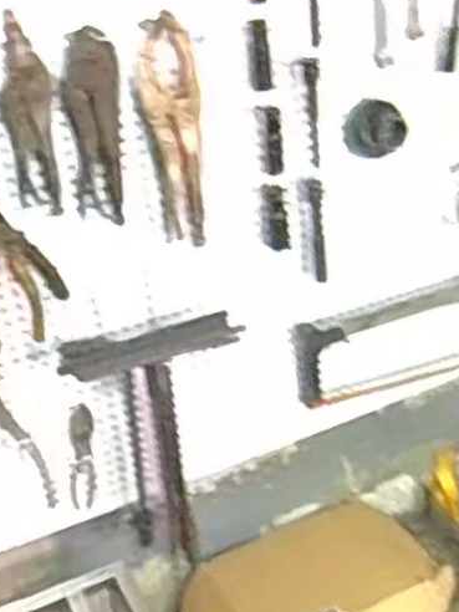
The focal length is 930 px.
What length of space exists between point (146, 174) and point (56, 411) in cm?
30.2

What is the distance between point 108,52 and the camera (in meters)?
0.938

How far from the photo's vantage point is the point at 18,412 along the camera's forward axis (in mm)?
1104

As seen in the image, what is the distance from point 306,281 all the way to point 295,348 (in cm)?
10.1

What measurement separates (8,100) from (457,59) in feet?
1.759

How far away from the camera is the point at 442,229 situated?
127.0 centimetres

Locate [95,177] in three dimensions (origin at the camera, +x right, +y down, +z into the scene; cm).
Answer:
(-14.2, -13.8, 100.4)

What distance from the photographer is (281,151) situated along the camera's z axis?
1078 millimetres

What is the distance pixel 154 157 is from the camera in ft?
3.351

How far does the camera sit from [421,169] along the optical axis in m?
1.206

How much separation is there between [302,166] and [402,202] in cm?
19.2

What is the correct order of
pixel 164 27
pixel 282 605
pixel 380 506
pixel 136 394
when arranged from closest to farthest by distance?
pixel 164 27, pixel 136 394, pixel 282 605, pixel 380 506

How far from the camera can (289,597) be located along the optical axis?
1304 mm

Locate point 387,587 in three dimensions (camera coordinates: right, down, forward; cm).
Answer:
(22.5, 39.9, 131.9)

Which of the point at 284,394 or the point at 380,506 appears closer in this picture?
the point at 284,394

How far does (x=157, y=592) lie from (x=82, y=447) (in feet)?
0.995

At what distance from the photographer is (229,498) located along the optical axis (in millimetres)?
1346

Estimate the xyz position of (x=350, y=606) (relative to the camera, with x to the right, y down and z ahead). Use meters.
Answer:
(0.166, 0.410, 1.279)

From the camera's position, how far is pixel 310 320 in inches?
48.17

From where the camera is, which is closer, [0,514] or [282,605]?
[0,514]

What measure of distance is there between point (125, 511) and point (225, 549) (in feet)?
0.585

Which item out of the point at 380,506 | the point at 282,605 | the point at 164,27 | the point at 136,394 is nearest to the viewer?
the point at 164,27

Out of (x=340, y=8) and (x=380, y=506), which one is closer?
(x=340, y=8)
